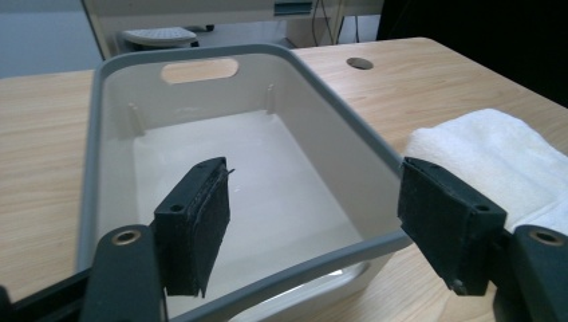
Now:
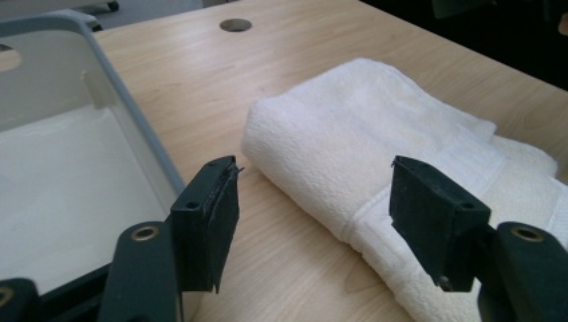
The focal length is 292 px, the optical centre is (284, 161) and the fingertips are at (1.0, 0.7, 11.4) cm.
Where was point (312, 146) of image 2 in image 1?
[472, 171]
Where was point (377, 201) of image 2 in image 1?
[529, 220]
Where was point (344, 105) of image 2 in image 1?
[486, 144]
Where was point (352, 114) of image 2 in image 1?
[494, 152]
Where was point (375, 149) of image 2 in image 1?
[523, 182]
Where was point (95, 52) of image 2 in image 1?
[306, 74]
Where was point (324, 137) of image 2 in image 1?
[481, 165]
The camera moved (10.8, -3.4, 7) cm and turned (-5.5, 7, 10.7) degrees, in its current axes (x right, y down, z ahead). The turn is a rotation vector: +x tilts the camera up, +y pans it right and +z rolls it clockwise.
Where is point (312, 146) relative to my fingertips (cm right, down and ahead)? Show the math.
In image 1: (472, 171)
Lens distortion: small
Corrected for the turn = (472, 171) rotated by (5.5, -7, -10.7) degrees = (422, 114)
Parallax in x = 422 - 312 = 110 px
Pixels from centre = 422 - 284 = 138 px
Depth = (focal length * move right - pixels from centre * move ahead) / parallax = (292 * 10.8 - 138 * 7) / 110 = (3153.6 - 966) / 110 = 2187.6 / 110 = 19.9 cm
Right of the camera = (x - centre x) * depth / focal length = (312 - 284) * 19.9 / 292 = 1.9 cm
Down from the camera = (y - centre y) * depth / focal length = (146 - 161) * 19.9 / 292 = -1.0 cm
Offset = (right, down, depth) - fingertips = (1.9, -1.0, 19.9) - (1.0, 0.7, 11.4) = (0.9, -1.7, 8.5) cm
Is that point where the fingertips would close? no
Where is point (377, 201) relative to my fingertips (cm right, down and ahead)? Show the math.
In image 1: (529, 220)
Lens distortion: small
Corrected for the turn = (529, 220) rotated by (5.5, -7, -10.7) degrees = (476, 149)
Parallax in x = 476 - 377 = 99 px
Pixels from centre = 476 - 284 = 192 px
Depth = (focal length * move right - pixels from centre * move ahead) / parallax = (292 * 10.8 - 192 * 7) / 99 = (3153.6 - 1344) / 99 = 1809.6 / 99 = 18.3 cm
Right of the camera = (x - centre x) * depth / focal length = (377 - 284) * 18.3 / 292 = 5.8 cm
Down from the camera = (y - centre y) * depth / focal length = (201 - 161) * 18.3 / 292 = 2.5 cm
Offset = (right, down, depth) - fingertips = (5.8, 2.5, 18.3) - (1.0, 0.7, 11.4) = (4.8, 1.8, 6.9) cm
Is that point where the fingertips would close? no
